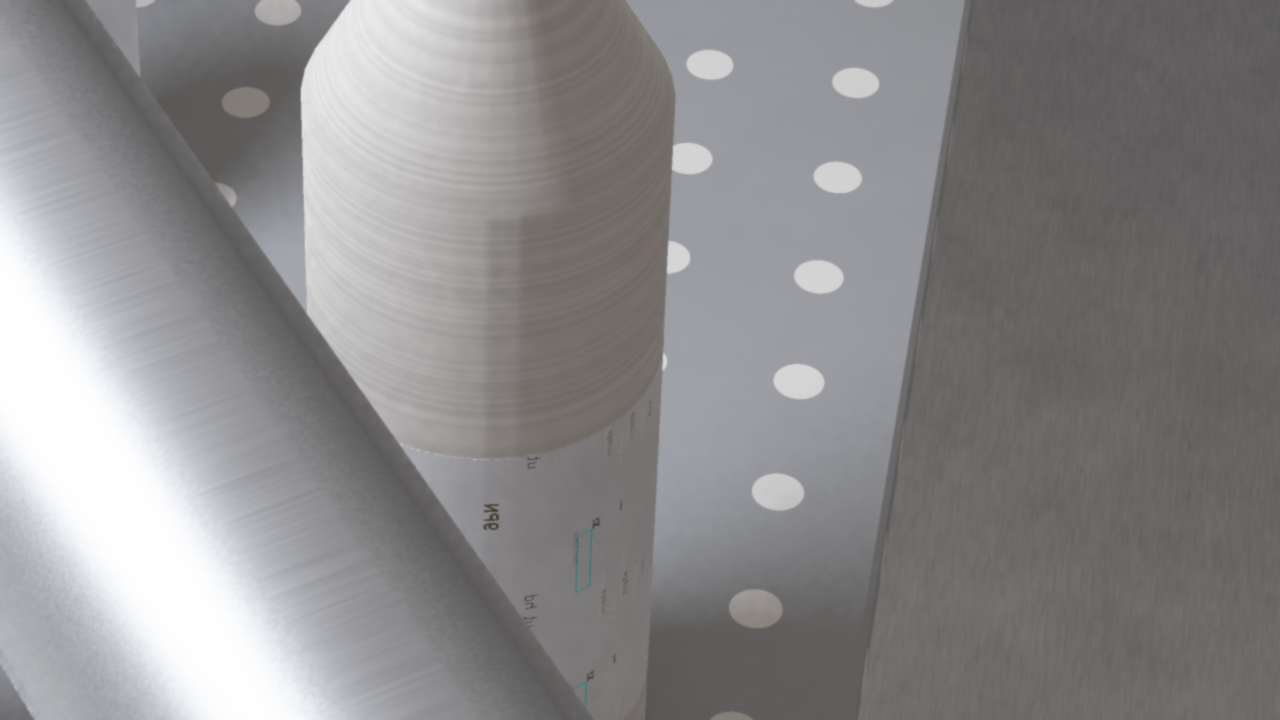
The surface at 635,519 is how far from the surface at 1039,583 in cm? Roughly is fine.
roughly 140 cm
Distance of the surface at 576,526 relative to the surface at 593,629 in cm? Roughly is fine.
roughly 4 cm
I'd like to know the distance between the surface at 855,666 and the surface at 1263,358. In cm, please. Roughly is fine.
roughly 144 cm
